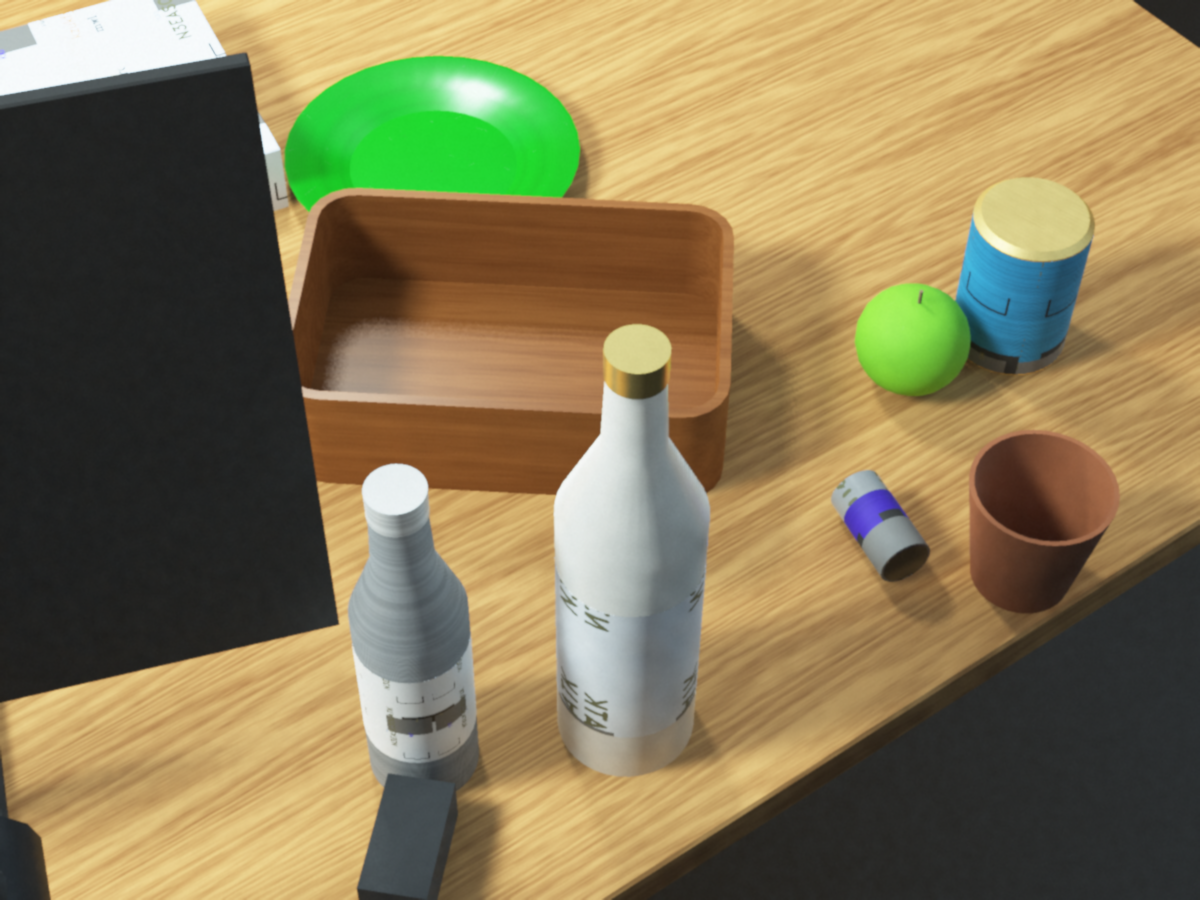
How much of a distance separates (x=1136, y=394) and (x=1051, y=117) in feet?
0.884

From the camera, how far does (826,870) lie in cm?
181.1

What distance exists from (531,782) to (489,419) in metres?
0.216

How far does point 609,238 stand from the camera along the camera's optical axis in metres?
1.290

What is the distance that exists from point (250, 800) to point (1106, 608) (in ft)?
3.797

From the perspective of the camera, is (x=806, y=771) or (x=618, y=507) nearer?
(x=618, y=507)

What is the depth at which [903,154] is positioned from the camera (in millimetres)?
1420

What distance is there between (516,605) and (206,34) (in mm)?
516

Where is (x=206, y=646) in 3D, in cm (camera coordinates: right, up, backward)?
(-20.3, -10.1, -102.9)

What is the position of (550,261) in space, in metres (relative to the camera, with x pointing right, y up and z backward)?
(-0.032, 0.124, -1.309)

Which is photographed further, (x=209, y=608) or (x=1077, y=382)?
(x=1077, y=382)

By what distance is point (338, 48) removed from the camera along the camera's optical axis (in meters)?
1.491

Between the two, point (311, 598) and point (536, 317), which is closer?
point (311, 598)

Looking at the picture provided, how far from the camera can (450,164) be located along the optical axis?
4.603 feet

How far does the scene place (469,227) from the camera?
1.290 meters

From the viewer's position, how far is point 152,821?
1.070m

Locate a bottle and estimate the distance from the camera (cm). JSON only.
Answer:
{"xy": [412, 640], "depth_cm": 96.9}

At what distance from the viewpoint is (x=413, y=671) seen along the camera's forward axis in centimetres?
98.3
